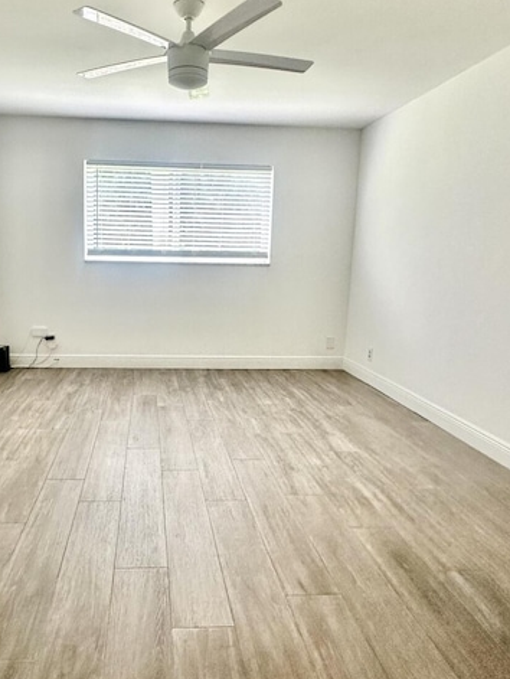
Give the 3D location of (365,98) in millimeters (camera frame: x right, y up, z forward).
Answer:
(840, 1963, 3884)

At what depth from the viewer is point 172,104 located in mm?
3754

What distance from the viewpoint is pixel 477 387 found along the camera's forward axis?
3260mm

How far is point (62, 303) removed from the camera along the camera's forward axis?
14.3ft

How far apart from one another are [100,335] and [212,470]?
249 cm

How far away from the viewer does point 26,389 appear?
3.69 meters

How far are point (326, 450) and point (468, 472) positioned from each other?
2.53 feet

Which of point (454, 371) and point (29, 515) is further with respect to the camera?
point (454, 371)

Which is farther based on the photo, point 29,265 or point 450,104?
point 29,265

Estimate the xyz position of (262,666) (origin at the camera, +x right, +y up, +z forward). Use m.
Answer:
(0.00, -0.95, 1.38)

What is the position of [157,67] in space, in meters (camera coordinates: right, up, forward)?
(-0.67, 1.82, 2.93)

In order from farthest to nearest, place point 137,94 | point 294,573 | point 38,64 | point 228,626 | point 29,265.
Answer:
1. point 29,265
2. point 137,94
3. point 38,64
4. point 294,573
5. point 228,626

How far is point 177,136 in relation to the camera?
437 centimetres

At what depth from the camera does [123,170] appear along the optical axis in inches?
170

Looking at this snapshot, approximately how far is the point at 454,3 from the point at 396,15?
0.26m

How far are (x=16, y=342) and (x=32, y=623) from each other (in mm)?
3531

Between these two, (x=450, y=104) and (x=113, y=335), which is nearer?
(x=450, y=104)

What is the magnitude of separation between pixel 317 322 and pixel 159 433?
2557 mm

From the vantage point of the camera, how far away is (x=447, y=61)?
319cm

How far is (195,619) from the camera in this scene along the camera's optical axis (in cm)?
151

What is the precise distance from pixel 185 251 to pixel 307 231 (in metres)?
1.29

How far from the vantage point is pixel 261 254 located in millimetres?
4818

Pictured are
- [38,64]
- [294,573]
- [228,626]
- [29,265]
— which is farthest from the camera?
[29,265]
